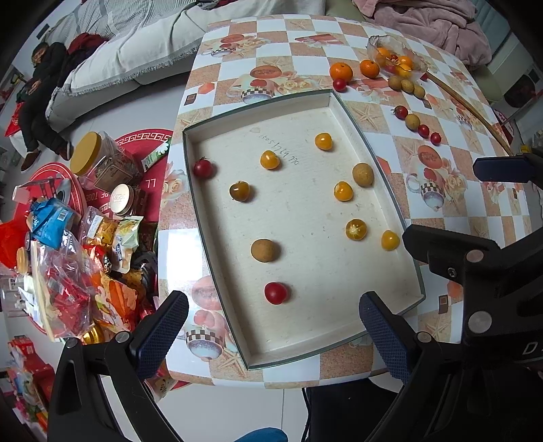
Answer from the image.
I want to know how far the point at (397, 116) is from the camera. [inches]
About 9.8 in.
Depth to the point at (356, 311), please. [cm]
About 21.3 cm.
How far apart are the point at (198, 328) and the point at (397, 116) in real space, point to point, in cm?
About 41.2 cm.
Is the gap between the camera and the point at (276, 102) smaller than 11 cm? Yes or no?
No.
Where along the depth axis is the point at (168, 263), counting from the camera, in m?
About 0.235 m.
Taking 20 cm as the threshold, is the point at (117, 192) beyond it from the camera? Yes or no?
Yes.
